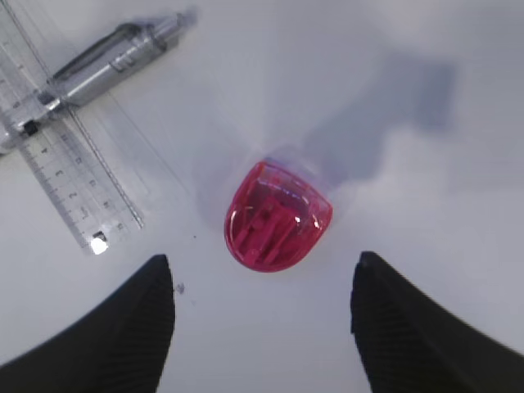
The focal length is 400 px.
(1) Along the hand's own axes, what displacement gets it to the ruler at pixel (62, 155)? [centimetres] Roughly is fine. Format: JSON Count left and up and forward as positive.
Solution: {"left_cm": 8, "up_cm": 1, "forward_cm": 6}
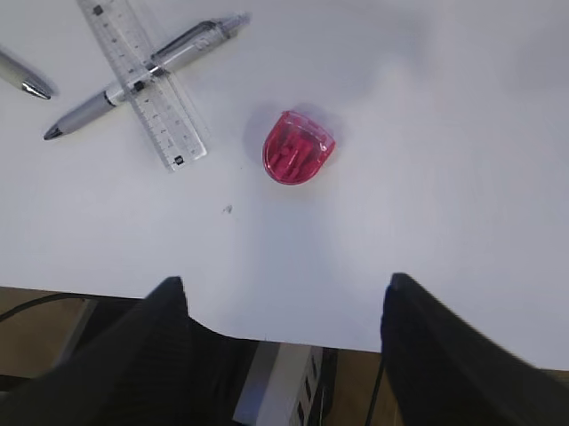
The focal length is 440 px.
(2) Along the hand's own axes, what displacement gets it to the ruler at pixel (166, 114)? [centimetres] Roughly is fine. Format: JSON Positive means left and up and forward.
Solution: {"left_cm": 7, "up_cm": 1, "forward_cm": 17}
